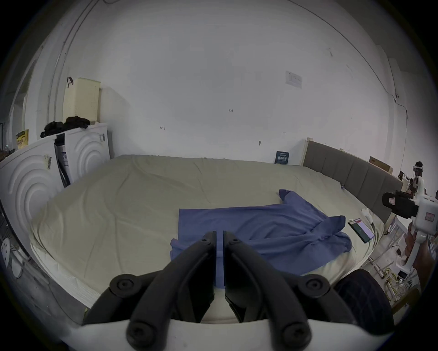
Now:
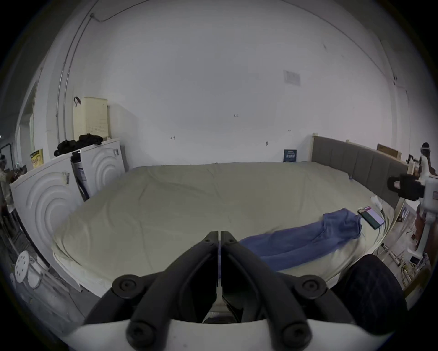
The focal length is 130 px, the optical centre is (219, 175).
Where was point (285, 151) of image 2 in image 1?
[278, 152]
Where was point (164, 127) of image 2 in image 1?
[155, 115]
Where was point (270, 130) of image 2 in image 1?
[264, 129]
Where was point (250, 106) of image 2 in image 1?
[246, 103]
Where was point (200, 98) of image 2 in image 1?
[196, 89]
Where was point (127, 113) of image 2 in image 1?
[119, 97]
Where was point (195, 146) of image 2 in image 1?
[184, 138]
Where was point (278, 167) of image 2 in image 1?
[269, 169]
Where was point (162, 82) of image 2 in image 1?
[158, 69]
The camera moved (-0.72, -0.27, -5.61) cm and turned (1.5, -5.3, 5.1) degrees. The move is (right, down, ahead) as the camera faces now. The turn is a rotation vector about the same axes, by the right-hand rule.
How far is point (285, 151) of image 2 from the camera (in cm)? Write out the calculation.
In image 1: (278, 152)
Lens distortion: too large to triangulate
Depth ≈ 134.6 cm
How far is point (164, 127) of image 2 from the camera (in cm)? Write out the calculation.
In image 1: (155, 115)
Lens distortion: too large to triangulate
Depth ≈ 120.5 cm
